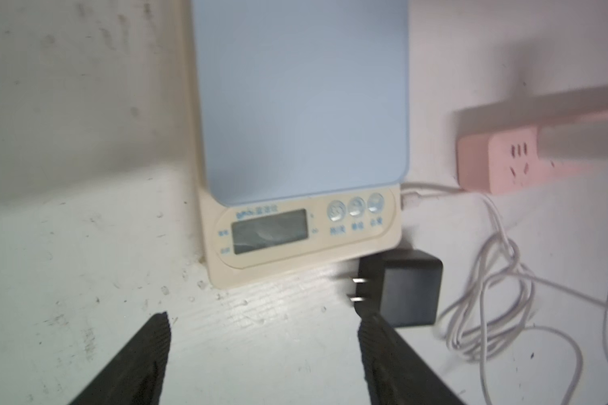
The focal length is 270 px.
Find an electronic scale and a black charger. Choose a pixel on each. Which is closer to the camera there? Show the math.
Electronic scale: pixel (294, 14), depth ≈ 14.2 cm
Black charger: pixel (399, 274), depth ≈ 18.3 cm
Compare the depths: 14.2 < 18.3
Closer: electronic scale
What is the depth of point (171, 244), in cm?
16.7
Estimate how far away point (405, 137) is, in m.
0.169
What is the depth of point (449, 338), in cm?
23.5
